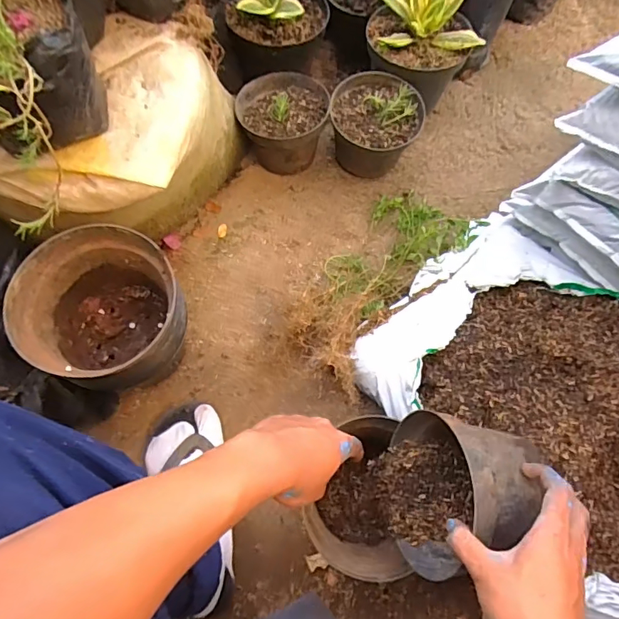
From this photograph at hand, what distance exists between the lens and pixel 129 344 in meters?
0.640

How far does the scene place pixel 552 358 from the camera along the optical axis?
24.10 inches

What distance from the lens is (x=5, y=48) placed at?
429 mm

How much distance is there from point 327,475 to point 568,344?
37.1cm

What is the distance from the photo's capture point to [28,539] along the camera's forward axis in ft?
0.841

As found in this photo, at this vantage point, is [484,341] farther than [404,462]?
Yes

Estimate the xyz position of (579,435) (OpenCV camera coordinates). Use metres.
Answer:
(0.315, 0.146, 0.576)

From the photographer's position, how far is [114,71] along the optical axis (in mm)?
619

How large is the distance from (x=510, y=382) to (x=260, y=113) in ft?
1.790

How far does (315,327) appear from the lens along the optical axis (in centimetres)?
70.3

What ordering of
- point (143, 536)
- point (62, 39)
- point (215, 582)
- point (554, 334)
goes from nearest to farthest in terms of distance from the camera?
point (143, 536) < point (62, 39) < point (215, 582) < point (554, 334)

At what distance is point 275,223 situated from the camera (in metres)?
0.811

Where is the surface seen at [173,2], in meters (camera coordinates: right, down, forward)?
(-0.168, -0.382, 0.614)

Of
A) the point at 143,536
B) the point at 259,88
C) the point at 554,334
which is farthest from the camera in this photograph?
the point at 259,88

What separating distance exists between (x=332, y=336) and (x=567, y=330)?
0.308 meters

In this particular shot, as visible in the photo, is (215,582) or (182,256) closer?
(215,582)

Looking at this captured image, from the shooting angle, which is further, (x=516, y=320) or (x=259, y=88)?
(x=259, y=88)

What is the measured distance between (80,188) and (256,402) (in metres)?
0.367

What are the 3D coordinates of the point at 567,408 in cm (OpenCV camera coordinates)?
(31.0, 11.9, 59.5)

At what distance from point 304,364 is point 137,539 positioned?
462 millimetres

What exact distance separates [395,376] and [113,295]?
1.275ft

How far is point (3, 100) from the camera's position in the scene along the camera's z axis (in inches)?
18.66

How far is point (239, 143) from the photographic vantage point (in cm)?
80.1
